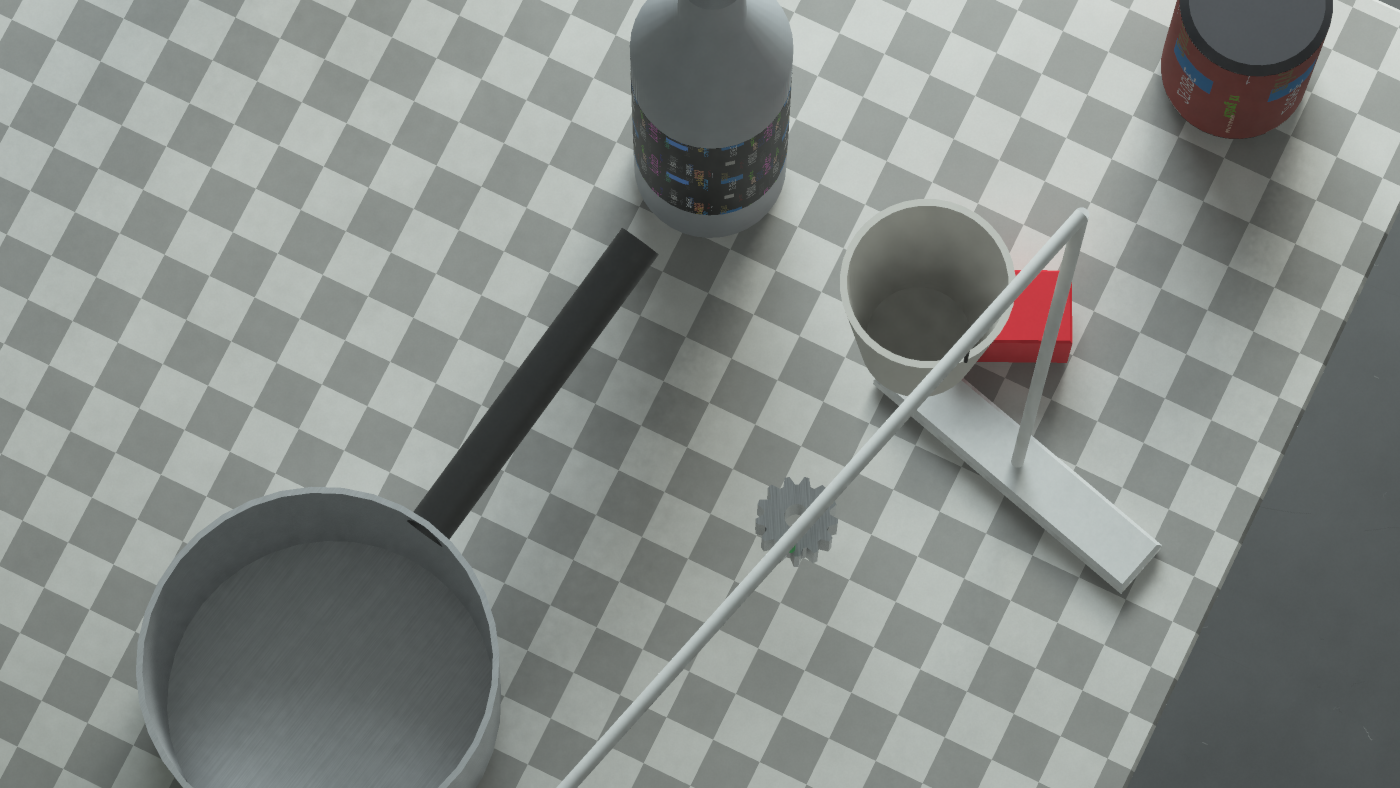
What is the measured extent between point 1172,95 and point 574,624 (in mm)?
398

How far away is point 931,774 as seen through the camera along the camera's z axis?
2478 millimetres

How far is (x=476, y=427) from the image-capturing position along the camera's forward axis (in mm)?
2419

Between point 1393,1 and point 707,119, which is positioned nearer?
point 707,119

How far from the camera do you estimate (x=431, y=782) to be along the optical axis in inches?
97.34

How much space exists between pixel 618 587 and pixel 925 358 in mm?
346

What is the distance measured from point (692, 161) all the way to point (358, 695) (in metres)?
0.309

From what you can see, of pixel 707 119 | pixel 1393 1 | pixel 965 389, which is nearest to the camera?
pixel 707 119

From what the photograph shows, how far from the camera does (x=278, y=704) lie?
2.482m

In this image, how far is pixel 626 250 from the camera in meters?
2.414

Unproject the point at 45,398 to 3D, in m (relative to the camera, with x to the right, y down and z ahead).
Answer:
(-0.323, 0.002, 2.524)

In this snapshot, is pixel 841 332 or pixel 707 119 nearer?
pixel 707 119

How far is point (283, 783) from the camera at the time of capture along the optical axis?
8.111 ft

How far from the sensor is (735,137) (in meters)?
2.389

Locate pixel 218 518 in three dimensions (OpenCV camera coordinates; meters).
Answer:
(-0.227, 0.059, 2.412)

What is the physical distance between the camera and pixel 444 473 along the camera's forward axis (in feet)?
7.932

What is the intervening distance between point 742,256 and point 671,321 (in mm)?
49
